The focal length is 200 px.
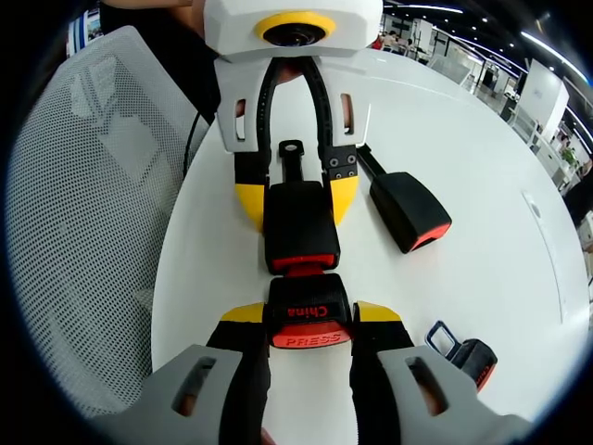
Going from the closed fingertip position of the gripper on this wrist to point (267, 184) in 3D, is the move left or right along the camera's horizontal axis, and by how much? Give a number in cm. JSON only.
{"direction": "left", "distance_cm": 3.1}

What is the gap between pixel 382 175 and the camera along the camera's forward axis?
0.167m

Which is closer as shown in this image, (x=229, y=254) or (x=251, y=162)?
(x=251, y=162)

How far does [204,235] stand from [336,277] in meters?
0.119

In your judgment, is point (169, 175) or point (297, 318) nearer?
point (297, 318)

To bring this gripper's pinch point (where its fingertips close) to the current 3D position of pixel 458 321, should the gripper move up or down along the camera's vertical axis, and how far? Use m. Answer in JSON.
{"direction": "down", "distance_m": 0.027}

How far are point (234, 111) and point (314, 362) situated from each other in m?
0.170

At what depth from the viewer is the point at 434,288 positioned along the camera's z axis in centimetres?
13.4

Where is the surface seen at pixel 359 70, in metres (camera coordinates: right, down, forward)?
(0.033, -0.090, 0.089)

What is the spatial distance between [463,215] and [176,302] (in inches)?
12.10

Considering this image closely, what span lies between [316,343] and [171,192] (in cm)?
22.4

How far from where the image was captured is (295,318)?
10.3 centimetres

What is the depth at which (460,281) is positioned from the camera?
13.5 centimetres

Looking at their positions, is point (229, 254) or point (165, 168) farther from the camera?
point (165, 168)

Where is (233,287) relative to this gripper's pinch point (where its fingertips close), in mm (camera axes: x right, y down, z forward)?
(-58, -11, 10)

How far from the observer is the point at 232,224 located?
0.166 meters

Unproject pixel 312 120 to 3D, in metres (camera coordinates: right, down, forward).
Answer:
(0.012, -0.149, 0.264)

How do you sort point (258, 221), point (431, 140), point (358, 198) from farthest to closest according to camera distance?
point (431, 140)
point (358, 198)
point (258, 221)

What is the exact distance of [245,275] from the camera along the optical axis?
0.464ft

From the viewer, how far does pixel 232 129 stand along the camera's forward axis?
106mm

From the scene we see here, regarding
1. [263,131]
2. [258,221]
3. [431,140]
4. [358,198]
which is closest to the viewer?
[263,131]

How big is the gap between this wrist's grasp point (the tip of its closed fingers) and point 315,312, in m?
0.022

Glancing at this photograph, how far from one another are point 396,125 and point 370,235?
21.3cm

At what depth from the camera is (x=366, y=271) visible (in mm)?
145

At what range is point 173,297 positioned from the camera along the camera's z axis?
4.98 inches

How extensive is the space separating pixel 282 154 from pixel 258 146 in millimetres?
90

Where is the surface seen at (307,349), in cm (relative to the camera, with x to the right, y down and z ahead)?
(0.2, 8.8, 11.3)
